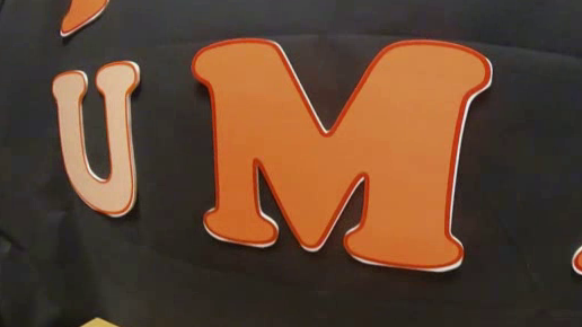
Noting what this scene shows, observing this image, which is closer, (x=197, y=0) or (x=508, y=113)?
(x=508, y=113)

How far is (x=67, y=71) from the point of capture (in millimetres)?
586

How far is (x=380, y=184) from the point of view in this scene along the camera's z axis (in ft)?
1.302

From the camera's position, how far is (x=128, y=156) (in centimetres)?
54.7

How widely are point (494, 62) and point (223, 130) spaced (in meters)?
0.335

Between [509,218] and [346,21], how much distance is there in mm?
317

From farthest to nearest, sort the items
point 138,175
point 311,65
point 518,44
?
point 138,175
point 311,65
point 518,44

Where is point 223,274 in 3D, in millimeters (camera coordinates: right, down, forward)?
(-110, 192, 531)

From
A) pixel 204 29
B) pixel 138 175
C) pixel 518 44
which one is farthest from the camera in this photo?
pixel 138 175

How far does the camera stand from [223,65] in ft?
1.439

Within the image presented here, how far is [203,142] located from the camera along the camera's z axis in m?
0.479

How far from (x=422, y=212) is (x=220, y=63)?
0.323 m

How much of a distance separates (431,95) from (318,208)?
7.89 inches

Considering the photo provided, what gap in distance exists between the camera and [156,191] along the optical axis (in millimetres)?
540

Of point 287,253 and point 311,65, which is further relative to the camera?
point 287,253

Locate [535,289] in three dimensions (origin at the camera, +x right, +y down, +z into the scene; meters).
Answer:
(0.310, 0.182, 0.358)

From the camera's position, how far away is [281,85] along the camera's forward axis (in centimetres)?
41.4

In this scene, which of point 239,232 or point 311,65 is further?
point 239,232

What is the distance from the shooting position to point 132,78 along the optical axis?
50.7cm

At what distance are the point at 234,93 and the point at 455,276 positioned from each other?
1.249 feet

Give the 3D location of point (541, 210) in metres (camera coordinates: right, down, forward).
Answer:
(0.286, 0.057, 0.338)

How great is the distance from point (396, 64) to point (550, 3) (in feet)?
0.663

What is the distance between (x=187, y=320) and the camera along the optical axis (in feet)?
2.009
